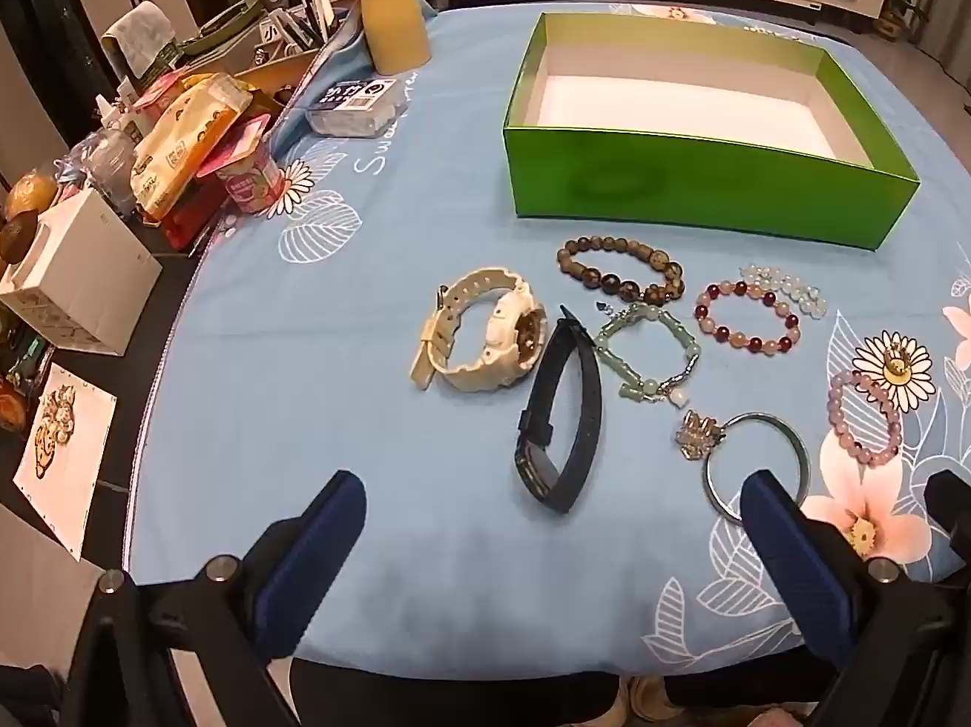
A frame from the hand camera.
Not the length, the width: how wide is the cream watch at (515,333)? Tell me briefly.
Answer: Something like 0.065m.
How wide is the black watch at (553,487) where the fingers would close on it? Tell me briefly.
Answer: Somewhere near 0.037m.
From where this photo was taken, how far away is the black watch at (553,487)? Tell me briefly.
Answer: Its depth is about 0.185m.
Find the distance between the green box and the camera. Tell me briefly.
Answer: I'd say 0.381m.
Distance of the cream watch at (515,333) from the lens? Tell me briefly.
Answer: Roughly 0.215m from the viewpoint.
